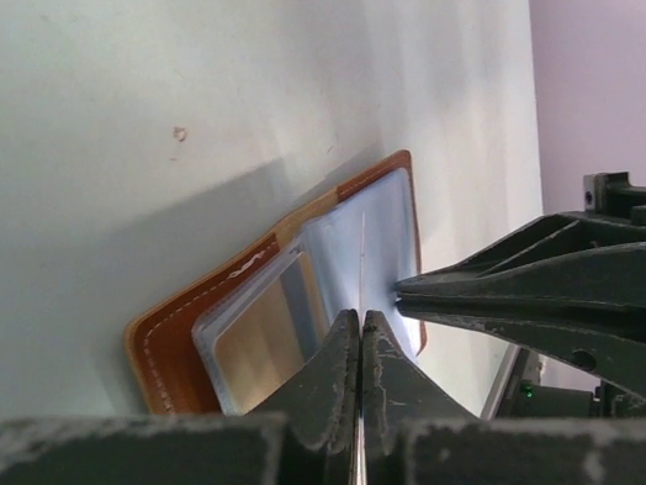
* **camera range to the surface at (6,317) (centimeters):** 10
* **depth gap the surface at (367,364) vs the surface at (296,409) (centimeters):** 2
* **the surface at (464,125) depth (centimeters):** 35
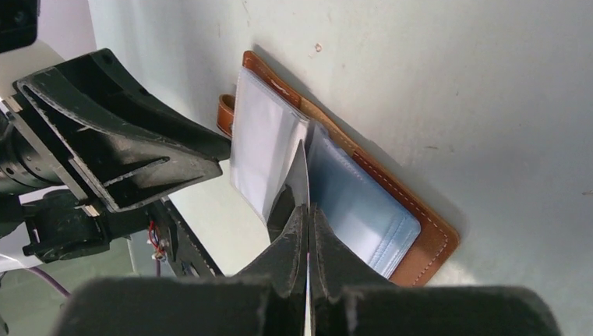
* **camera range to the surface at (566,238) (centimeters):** 9
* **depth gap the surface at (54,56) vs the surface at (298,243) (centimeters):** 14
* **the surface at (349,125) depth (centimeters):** 16
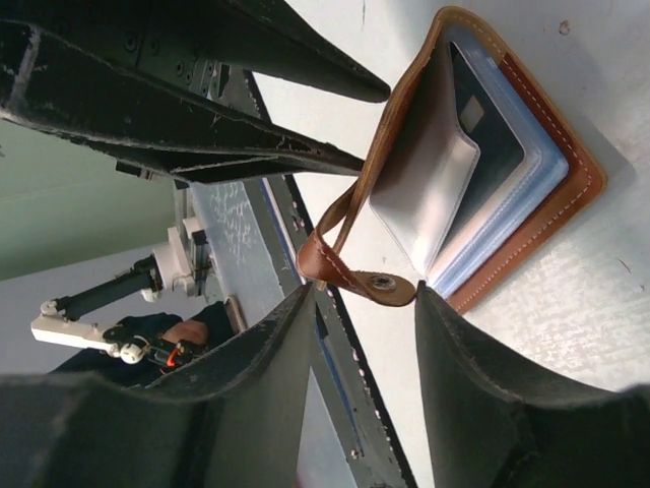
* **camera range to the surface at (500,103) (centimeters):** 14
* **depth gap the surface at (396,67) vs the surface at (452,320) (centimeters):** 10
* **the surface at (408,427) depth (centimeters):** 30
